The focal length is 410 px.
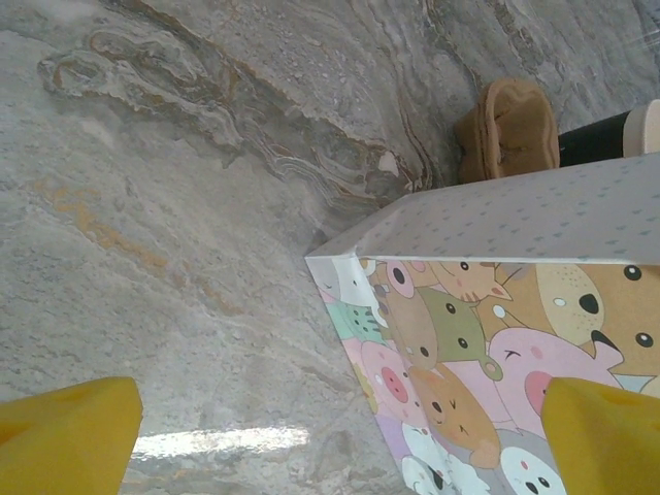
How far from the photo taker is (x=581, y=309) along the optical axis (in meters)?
0.142

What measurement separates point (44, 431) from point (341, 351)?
0.773ft

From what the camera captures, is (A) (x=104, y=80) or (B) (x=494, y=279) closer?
(B) (x=494, y=279)

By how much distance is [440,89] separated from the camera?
0.360m

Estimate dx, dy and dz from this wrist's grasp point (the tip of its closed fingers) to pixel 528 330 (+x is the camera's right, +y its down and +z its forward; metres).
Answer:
(0.076, -0.002, 0.068)

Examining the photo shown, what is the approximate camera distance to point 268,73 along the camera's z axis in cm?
26.3

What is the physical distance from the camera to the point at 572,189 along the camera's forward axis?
6.98 inches

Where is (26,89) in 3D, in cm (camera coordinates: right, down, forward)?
(-14.7, -7.6, 19.0)

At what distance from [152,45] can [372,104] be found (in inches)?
6.29

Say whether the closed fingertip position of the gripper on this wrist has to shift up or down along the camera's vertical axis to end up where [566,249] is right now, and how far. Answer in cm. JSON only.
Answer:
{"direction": "up", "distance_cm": 3.5}

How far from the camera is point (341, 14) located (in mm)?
299

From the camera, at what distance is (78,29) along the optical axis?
0.665 feet

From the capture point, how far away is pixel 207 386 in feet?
0.774

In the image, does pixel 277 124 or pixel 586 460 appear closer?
pixel 586 460

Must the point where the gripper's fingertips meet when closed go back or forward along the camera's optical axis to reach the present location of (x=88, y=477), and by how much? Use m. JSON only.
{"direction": "back", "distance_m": 0.017}

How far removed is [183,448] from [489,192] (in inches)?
8.74

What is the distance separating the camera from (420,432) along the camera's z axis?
0.265 m

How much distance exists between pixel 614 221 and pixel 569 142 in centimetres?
31.3

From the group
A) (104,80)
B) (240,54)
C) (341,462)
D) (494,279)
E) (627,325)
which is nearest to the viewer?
(627,325)

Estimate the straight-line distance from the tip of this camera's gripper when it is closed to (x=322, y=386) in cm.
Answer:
19.8

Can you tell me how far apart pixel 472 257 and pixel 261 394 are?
16.2 cm

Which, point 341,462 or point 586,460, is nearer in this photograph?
point 586,460

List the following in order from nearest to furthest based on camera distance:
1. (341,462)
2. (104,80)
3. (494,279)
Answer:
(494,279), (104,80), (341,462)

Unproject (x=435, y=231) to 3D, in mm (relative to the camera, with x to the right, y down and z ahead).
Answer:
(51, -8, 204)

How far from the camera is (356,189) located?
302 millimetres

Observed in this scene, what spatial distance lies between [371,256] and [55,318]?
16.0cm

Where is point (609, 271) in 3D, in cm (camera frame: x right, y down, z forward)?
(8.9, 0.8, 12.9)
